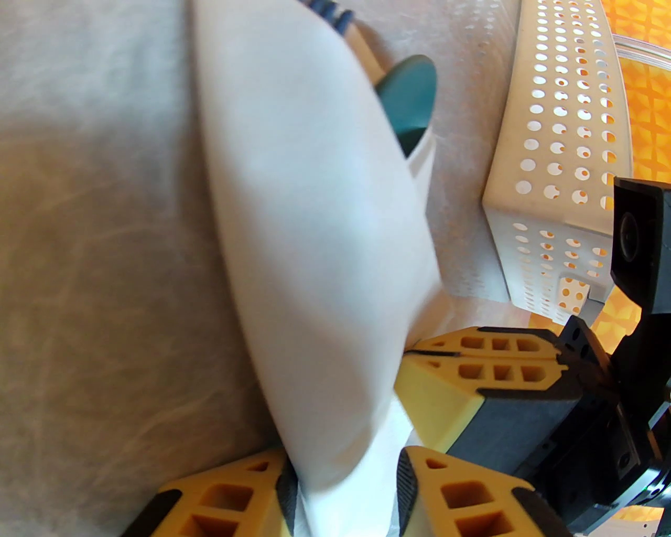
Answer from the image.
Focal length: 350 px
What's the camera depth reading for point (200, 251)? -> about 0.061 meters
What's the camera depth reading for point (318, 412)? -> about 0.076 meters
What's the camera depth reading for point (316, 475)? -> about 0.085 meters
